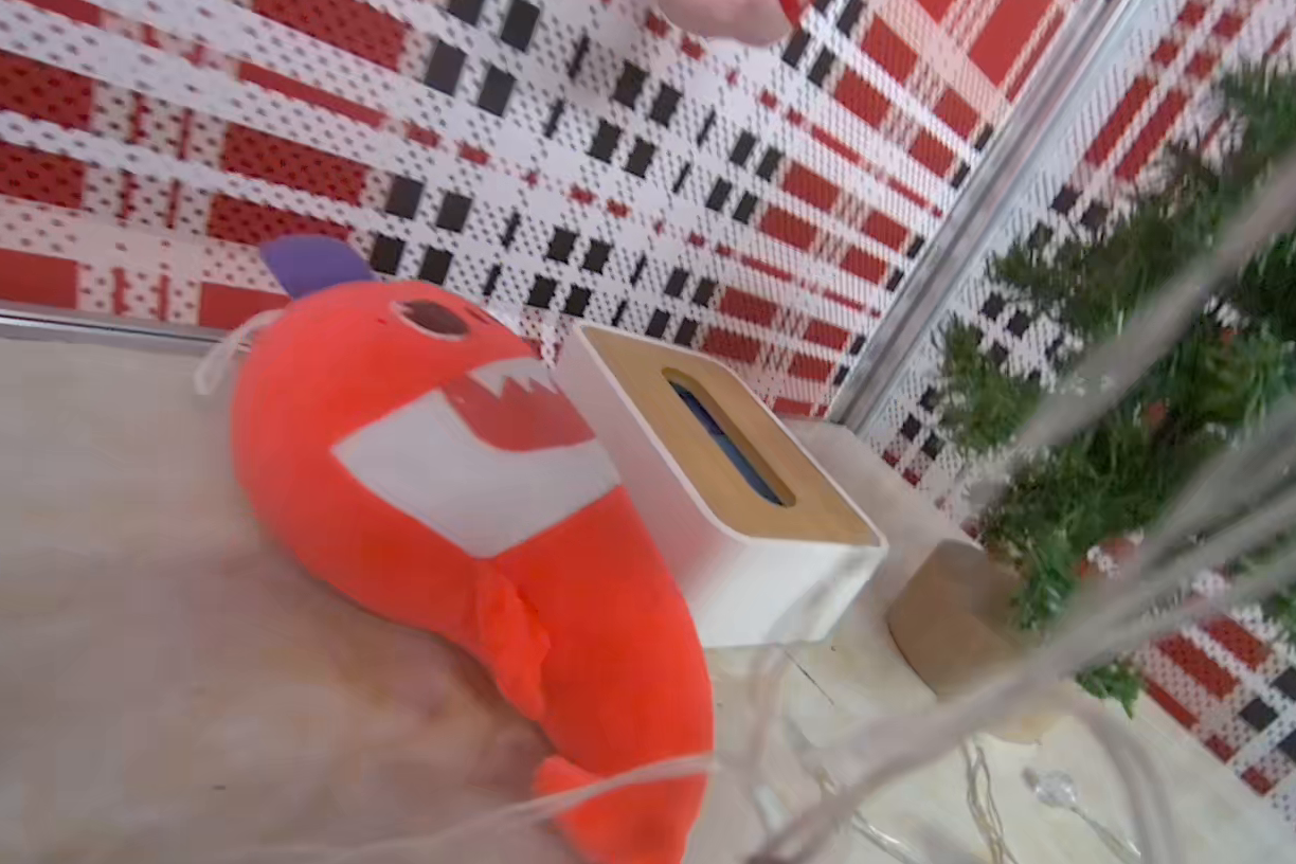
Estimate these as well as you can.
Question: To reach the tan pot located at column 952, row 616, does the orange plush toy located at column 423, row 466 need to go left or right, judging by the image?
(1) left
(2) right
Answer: (2) right

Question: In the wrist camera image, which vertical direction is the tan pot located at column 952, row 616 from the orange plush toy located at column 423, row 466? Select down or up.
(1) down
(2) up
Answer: (1) down

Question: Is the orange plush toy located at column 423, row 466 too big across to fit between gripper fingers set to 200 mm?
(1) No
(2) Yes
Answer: (1) No

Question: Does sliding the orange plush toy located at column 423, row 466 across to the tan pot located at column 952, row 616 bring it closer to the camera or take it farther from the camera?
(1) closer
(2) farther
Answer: (2) farther

